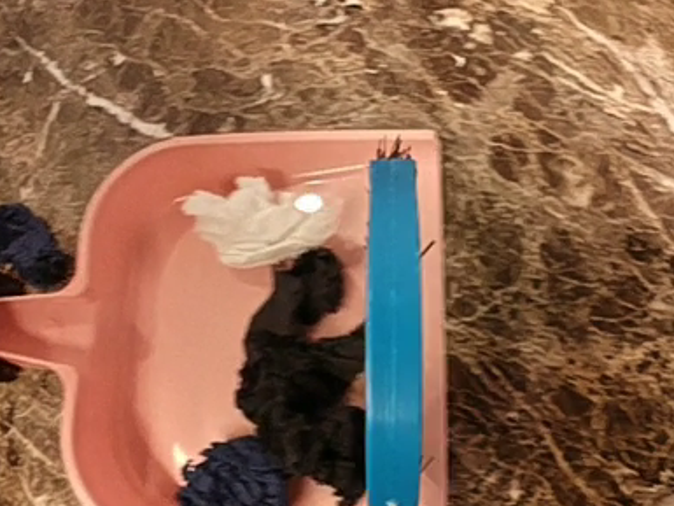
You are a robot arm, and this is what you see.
- Would you say the navy scrap located at (13, 237) lies more than 0.4m from where the camera is? Return a boolean.
- False
- please estimate depth for point (184, 123)
Tell me briefly.
- Roughly 0.255m from the viewpoint.
- Let me check the distance from the blue hand brush located at (391, 398) to point (373, 107). Tell me briefly.
- Around 0.169m.
- Estimate the extra distance from the camera to point (212, 256) compared with the blue hand brush located at (391, 398). Tell me briefly.
- 0.142m.
- How far away from the viewer does point (0, 140) sit? Tell me briefly.
- Maybe 0.297m.
- Give the depth of point (433, 403) relative to the camera. Tell me briefly.
- About 0.184m from the camera.
- how far is it point (433, 403) to the navy scrap located at (13, 237)
Tell me briefly.
- My estimate is 0.208m.
